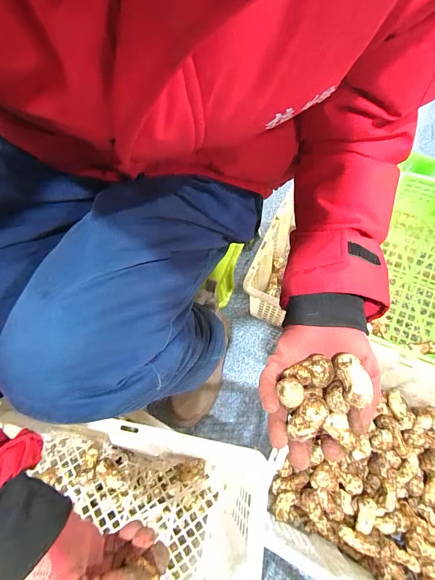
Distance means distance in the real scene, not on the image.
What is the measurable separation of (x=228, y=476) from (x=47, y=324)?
37.0 centimetres

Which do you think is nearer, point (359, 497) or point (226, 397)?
point (359, 497)

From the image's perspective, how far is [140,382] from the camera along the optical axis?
268 millimetres

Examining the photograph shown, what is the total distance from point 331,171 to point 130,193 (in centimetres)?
20.7

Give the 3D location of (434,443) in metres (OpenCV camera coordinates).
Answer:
(0.409, 0.290, 0.587)

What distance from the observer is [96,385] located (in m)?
0.244

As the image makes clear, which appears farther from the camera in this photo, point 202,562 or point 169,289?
point 202,562

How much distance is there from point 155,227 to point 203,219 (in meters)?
0.055

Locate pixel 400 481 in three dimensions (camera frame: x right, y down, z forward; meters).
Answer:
(0.324, 0.340, 0.553)

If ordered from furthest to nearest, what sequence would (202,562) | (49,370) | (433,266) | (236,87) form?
1. (433,266)
2. (202,562)
3. (49,370)
4. (236,87)

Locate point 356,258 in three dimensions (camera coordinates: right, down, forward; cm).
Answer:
(13.2, -3.0, 29.5)

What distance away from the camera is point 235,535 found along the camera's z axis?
1.390 feet

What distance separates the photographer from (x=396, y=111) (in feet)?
0.902

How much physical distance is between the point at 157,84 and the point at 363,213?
25.8 centimetres

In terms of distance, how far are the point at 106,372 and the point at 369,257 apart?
10.36 inches

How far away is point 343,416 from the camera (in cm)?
27.2

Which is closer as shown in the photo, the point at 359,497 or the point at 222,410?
the point at 359,497

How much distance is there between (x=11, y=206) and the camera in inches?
12.92

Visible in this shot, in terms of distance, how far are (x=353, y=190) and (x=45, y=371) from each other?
1.063 ft

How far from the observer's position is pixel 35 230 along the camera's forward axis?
33.2 cm

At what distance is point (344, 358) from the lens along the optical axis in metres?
0.277

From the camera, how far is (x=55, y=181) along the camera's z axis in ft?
1.143

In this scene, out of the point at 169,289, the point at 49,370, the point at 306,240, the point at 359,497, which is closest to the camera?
the point at 49,370
